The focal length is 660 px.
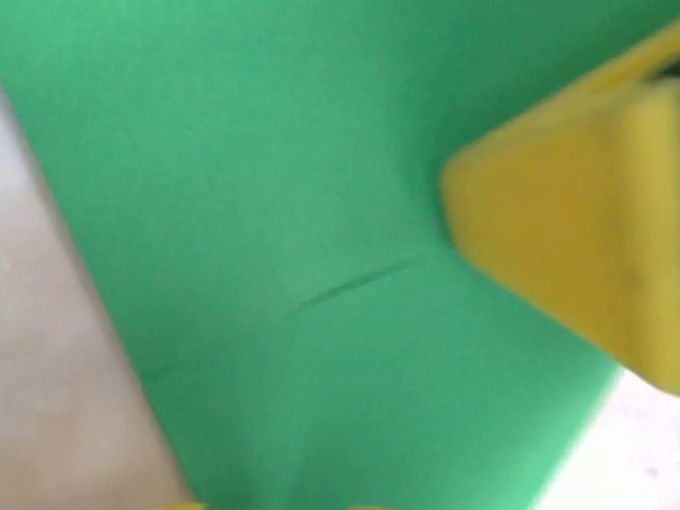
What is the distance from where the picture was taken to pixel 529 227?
3.28 inches

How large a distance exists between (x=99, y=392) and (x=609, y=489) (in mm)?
105

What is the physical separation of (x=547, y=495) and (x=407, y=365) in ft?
0.149

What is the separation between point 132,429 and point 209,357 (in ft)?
0.055

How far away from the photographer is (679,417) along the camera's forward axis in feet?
0.475

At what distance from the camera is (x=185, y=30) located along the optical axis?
95mm

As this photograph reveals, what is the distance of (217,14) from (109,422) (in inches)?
2.51

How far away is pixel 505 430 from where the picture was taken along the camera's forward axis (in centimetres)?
12.5

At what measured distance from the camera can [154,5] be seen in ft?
0.307

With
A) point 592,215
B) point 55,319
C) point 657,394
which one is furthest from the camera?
point 657,394

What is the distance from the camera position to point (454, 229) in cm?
11.0

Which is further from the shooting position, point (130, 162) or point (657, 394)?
point (657, 394)

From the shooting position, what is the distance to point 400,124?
0.362 ft

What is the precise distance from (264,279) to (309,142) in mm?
23

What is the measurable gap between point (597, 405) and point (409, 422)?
0.044 m

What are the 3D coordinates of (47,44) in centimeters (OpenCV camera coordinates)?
(-4.1, -2.9, 8.9)

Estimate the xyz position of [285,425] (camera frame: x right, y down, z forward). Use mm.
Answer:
(-9, 28, 107)

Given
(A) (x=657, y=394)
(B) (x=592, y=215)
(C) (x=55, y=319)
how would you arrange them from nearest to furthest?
1. (B) (x=592, y=215)
2. (C) (x=55, y=319)
3. (A) (x=657, y=394)

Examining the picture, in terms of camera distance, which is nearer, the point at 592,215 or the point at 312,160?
the point at 592,215

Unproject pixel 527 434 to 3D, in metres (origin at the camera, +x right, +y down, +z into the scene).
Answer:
(0.036, 0.034, 0.127)

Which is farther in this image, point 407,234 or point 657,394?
point 657,394

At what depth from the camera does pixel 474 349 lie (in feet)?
0.395

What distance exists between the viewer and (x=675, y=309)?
0.064 m
